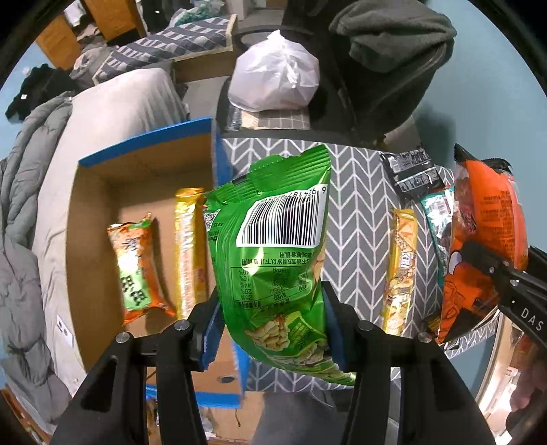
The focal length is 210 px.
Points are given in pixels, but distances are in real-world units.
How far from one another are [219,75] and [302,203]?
5.342ft

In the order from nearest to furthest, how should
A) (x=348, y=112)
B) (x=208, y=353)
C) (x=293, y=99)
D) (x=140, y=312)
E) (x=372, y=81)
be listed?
(x=208, y=353)
(x=140, y=312)
(x=372, y=81)
(x=293, y=99)
(x=348, y=112)

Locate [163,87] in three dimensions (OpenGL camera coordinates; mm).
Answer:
(-557, 727, -777)

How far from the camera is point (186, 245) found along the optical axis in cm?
25.4

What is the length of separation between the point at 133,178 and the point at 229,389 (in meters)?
0.34

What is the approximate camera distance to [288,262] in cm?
7.9

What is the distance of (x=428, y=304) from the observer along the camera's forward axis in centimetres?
27.0

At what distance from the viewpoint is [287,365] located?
0.09 metres

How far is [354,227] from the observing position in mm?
292

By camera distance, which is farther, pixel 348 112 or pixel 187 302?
pixel 348 112

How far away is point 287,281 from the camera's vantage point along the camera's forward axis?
0.08 m

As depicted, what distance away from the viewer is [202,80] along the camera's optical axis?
1.20 meters

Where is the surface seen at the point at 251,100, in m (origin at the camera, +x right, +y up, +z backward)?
(-0.055, 0.347, -0.481)

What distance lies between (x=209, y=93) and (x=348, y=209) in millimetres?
1377

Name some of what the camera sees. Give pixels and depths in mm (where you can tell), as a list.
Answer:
- white plastic bag (274, 82): 444 mm
- green snack bag (277, 246): 79 mm
- black pack (410, 168): 283 mm
- grey bed (38, 223)
- blue cardboard box (144, 145): 214 mm
- orange-green pack (135, 270): 224 mm

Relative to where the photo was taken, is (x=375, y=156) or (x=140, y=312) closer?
(x=140, y=312)

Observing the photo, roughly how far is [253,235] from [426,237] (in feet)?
1.13

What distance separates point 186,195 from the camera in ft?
0.90
